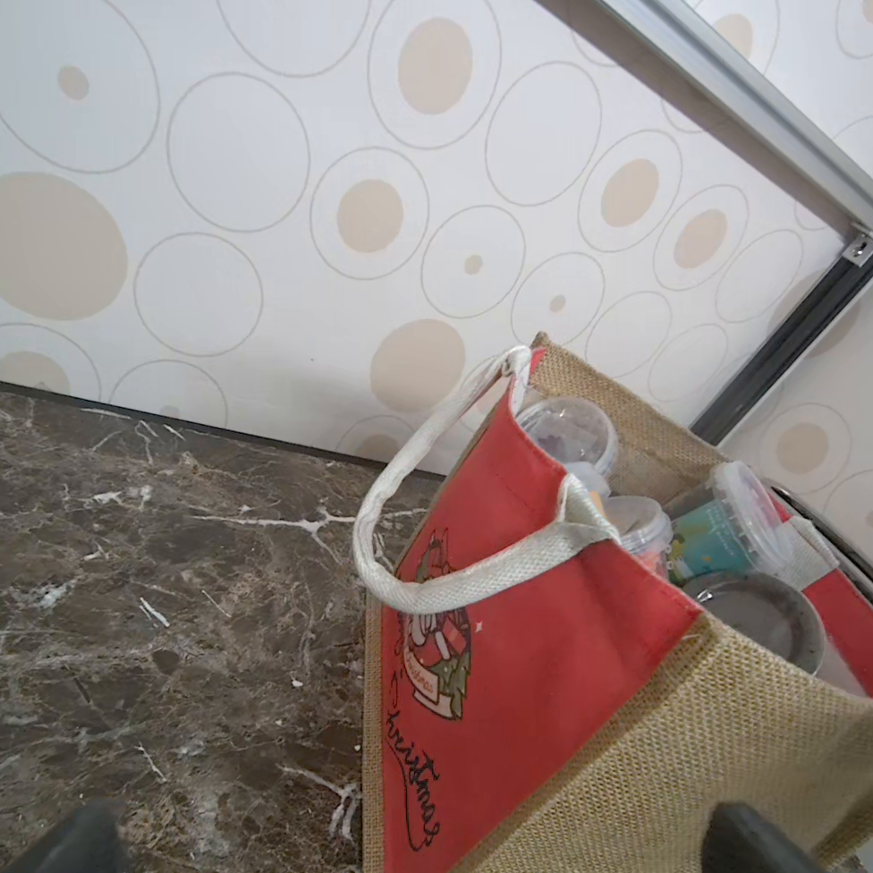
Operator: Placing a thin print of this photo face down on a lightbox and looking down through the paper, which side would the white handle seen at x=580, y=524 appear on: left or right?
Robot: Left
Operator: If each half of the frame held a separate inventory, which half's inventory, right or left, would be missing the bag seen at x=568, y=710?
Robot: Left
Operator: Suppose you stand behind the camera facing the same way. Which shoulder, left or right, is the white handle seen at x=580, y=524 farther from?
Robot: Left
